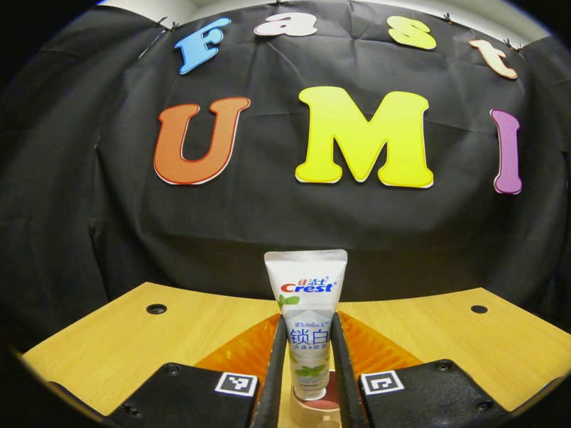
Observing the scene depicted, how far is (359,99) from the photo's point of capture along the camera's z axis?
0.520 meters

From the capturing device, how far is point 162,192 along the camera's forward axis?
579 millimetres

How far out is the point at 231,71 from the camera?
0.563m

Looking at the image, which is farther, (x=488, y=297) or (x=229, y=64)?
(x=229, y=64)

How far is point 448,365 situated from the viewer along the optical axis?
0.049 m

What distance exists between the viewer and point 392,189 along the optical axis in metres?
0.512

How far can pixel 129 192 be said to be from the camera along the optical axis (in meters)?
0.572

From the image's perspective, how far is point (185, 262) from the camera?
1.848ft

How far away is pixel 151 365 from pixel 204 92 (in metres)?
0.762

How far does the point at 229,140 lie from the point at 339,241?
1.342 feet

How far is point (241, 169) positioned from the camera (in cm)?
56.2

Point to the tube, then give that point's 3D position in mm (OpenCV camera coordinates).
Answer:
(307, 317), at (12, 68, 118)

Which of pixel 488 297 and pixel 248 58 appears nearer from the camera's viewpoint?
pixel 488 297

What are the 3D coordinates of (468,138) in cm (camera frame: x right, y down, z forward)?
(53.4, -27.3, 48.0)

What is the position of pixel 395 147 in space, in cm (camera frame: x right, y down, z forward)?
(27.5, -19.7, 51.0)

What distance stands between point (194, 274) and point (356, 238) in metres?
0.432

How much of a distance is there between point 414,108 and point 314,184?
385 millimetres
